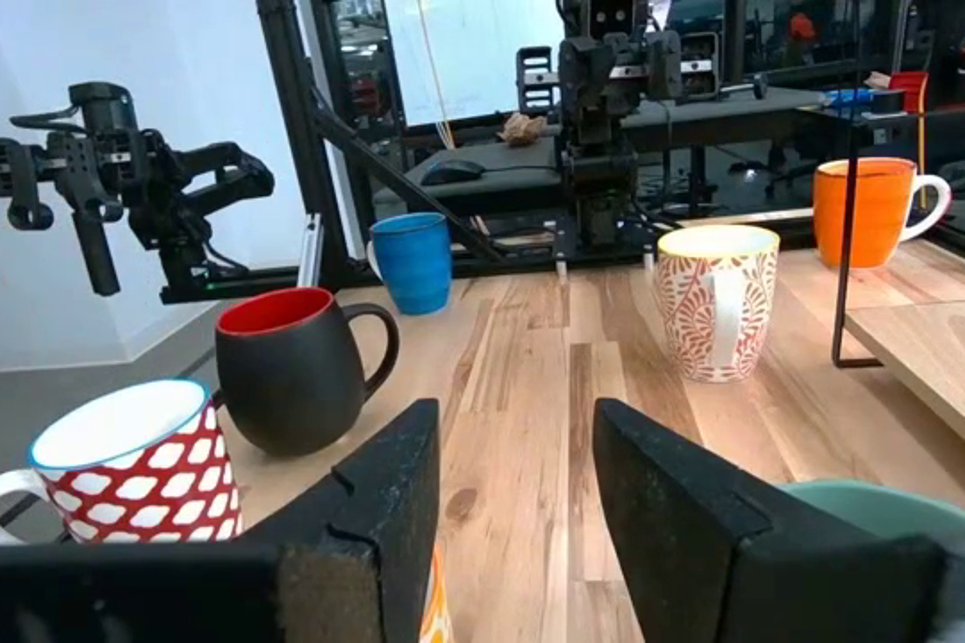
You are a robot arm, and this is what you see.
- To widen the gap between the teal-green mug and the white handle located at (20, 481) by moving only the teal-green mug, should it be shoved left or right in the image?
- right
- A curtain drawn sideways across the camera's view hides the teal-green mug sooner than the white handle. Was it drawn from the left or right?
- right
